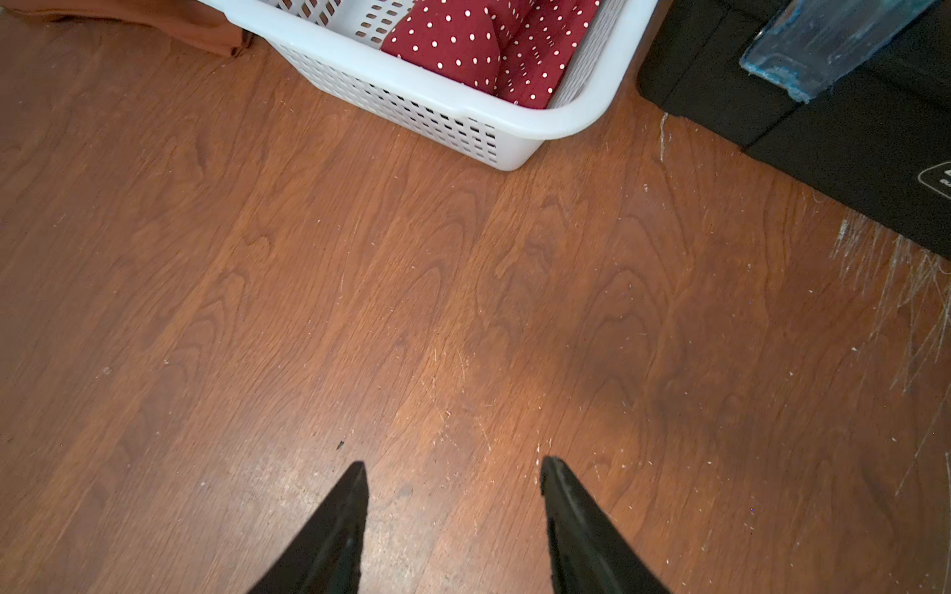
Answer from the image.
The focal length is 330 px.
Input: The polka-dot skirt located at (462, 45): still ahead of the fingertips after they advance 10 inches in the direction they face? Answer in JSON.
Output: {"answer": false}
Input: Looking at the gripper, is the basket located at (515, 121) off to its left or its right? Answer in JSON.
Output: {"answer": "right"}
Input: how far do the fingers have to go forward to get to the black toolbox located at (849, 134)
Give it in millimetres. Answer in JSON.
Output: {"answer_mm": 161}
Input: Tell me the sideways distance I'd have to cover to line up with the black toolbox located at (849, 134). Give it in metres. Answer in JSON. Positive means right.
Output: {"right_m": 0.231}
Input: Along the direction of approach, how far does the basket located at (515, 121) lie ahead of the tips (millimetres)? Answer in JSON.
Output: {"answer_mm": 114}
